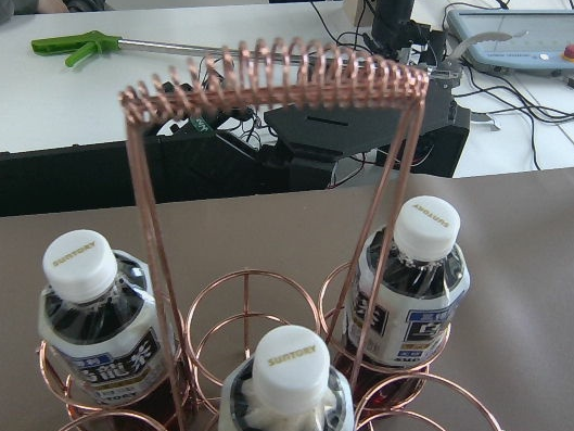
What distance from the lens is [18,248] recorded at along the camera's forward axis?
49.5 cm

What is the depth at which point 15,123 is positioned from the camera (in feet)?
2.578

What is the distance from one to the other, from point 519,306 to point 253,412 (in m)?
0.353

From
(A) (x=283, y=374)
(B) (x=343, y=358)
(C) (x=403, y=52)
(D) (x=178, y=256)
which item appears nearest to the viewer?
(A) (x=283, y=374)

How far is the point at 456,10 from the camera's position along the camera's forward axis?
107.2 cm

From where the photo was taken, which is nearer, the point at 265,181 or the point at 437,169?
the point at 265,181

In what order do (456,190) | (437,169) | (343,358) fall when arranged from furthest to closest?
(437,169) → (456,190) → (343,358)

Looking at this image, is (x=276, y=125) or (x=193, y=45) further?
(x=193, y=45)

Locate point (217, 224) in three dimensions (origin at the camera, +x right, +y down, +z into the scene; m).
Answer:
(-0.073, 0.009, 0.530)

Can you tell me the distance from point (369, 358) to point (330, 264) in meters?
0.182

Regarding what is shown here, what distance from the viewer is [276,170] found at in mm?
599

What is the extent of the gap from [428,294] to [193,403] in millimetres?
200

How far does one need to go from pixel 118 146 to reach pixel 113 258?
0.330 m

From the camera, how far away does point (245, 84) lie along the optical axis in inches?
5.76

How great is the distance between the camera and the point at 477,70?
0.962 meters

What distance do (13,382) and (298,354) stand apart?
1.022ft

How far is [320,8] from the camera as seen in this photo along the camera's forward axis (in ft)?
3.621

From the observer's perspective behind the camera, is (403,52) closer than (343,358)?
No

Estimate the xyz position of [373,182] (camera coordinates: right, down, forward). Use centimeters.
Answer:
(12.5, -4.7, 73.1)

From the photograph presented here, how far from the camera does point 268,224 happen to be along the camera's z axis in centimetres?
53.4

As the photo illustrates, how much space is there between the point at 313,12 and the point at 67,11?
56.3cm

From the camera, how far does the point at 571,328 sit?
1.542 ft

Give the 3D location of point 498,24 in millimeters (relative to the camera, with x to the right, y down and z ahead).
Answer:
(428, -387, 1030)
